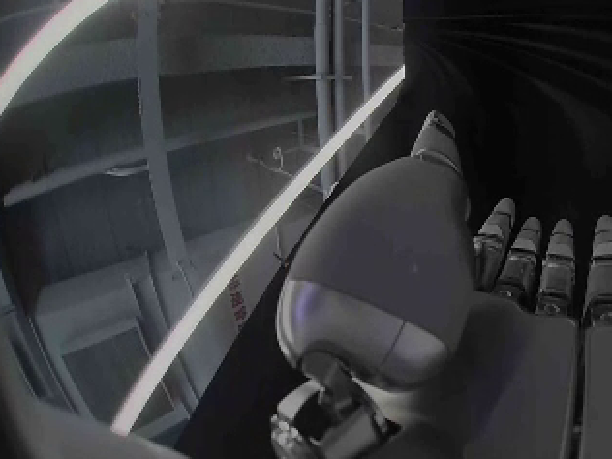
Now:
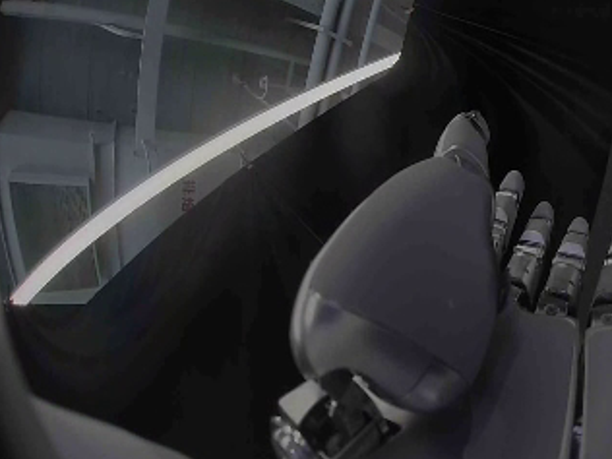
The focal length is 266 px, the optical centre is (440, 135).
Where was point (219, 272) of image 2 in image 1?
hidden
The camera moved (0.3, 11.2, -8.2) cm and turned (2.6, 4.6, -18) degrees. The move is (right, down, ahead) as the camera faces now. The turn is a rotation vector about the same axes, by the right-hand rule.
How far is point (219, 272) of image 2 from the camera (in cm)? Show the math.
Same point in image 1: hidden, so can't triangulate
Depth ≈ 53.3 cm
